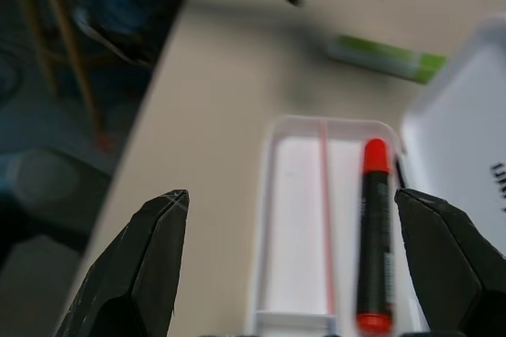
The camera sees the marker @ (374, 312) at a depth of 16 centimeters.
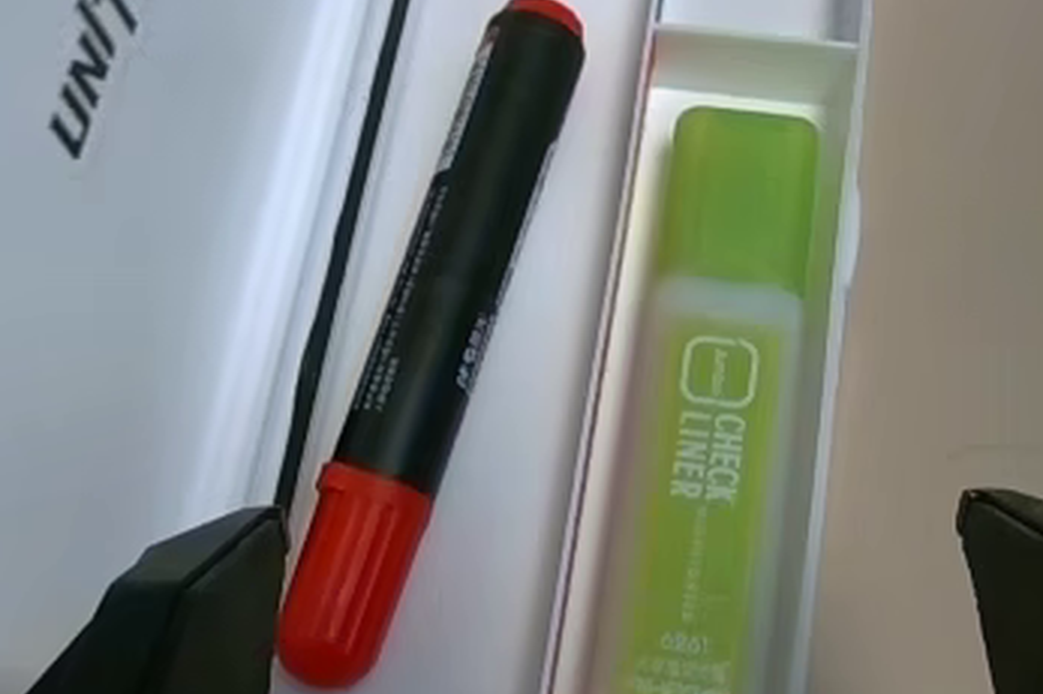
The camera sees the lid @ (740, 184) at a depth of 20 centimeters.
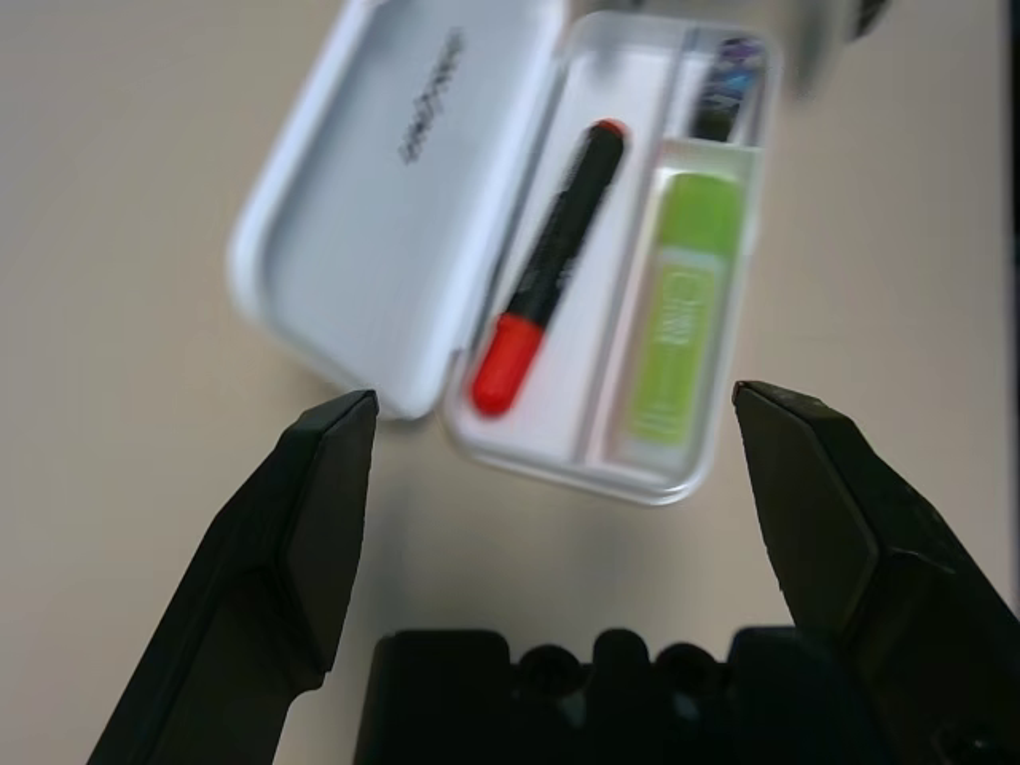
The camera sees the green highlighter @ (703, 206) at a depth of 23 centimeters.
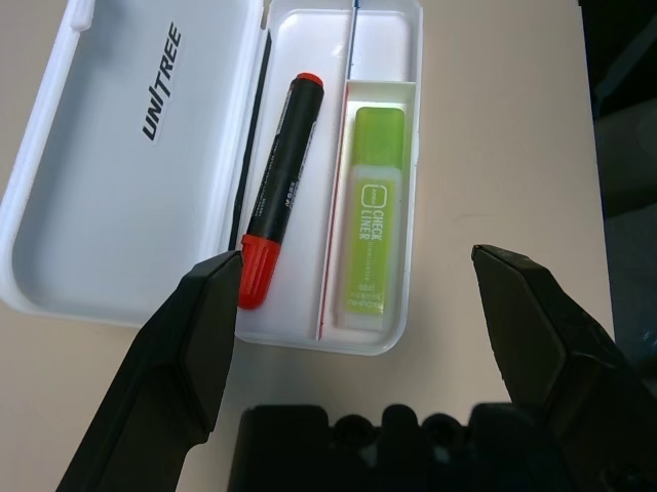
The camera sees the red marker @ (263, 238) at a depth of 19 centimeters.
